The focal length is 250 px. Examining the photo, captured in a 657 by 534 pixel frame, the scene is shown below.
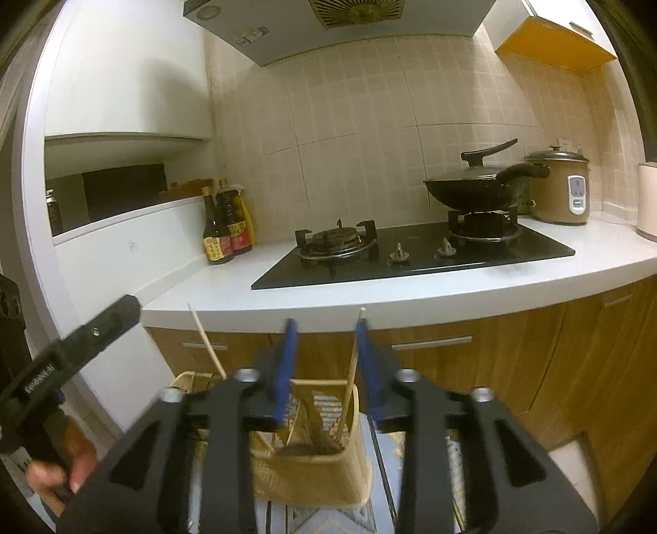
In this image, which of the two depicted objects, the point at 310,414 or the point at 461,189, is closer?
the point at 310,414

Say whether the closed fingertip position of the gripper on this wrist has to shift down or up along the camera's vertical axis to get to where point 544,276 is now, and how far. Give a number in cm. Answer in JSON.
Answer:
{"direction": "up", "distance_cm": 2.3}

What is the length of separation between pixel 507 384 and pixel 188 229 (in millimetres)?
1017

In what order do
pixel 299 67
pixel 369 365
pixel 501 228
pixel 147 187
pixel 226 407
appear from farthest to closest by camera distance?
pixel 147 187, pixel 299 67, pixel 501 228, pixel 369 365, pixel 226 407

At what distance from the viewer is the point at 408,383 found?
7.3cm

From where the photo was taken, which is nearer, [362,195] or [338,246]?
[338,246]

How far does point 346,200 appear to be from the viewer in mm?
907

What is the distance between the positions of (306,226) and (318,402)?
0.831 meters

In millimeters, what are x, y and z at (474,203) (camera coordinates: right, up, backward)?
(354, 157, -522)

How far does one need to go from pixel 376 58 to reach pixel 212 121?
720 mm

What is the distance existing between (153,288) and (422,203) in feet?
3.021

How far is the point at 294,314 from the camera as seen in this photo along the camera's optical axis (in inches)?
16.13

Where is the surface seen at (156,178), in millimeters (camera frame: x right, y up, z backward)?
(-811, 424, -944)

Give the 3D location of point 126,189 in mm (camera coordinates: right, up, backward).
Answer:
(-849, 334, -779)

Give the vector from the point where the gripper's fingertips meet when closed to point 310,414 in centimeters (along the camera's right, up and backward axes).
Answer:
(-1.6, -9.3, -6.8)

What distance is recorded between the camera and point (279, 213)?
0.974 meters

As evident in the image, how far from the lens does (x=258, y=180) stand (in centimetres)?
94.3

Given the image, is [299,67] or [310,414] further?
[299,67]

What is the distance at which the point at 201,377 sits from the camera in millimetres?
215

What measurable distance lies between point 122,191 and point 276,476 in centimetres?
113.3

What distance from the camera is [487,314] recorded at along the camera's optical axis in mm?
341

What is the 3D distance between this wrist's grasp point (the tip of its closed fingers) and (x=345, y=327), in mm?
278

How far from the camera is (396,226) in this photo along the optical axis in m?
0.900

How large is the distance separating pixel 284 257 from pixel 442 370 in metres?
0.501

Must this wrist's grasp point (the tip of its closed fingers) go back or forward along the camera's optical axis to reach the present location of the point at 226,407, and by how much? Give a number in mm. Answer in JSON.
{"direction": "back", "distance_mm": 66}

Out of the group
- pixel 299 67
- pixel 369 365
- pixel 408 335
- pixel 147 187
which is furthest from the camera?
pixel 147 187

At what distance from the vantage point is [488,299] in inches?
13.07
